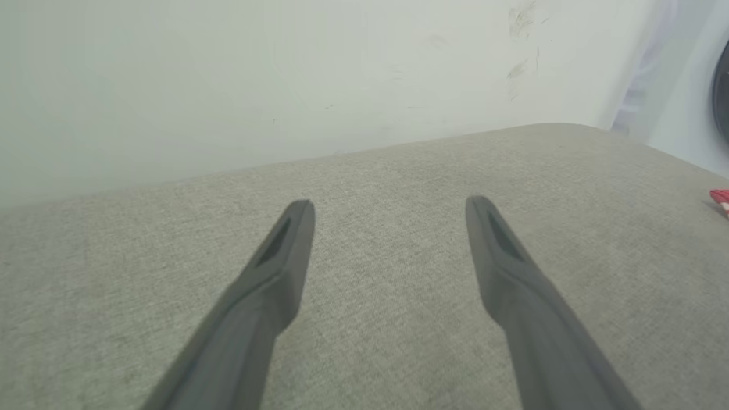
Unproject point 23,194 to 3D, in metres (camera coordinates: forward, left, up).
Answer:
(0.372, 0.309, 0.010)

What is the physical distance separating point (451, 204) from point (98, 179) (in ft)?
1.15

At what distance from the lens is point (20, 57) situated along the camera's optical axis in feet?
1.05

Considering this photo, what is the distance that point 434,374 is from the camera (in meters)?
0.15

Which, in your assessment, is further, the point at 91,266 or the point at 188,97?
the point at 188,97

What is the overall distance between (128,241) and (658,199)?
0.38 m

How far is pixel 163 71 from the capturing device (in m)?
0.38

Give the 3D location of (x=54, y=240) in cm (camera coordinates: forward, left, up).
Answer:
(20.4, 15.3, -1.8)

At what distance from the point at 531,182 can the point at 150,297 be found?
27.0cm

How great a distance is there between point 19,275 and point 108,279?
3.9cm

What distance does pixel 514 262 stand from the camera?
7.5 centimetres

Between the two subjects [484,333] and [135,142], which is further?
[135,142]

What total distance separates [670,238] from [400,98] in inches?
15.02

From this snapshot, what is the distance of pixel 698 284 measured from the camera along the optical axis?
20.3 cm

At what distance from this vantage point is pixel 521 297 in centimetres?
6.9

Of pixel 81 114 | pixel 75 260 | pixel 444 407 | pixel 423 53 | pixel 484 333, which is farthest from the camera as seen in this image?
pixel 423 53

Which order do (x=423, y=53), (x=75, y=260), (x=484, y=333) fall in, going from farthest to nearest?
(x=423, y=53)
(x=75, y=260)
(x=484, y=333)

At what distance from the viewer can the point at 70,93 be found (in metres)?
0.35

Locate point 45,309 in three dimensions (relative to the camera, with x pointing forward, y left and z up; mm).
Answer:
(163, 125, -41)

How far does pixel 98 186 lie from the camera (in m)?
0.40

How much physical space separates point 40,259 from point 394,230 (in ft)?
0.56

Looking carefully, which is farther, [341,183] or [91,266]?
[341,183]

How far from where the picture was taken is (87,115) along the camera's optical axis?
0.37m
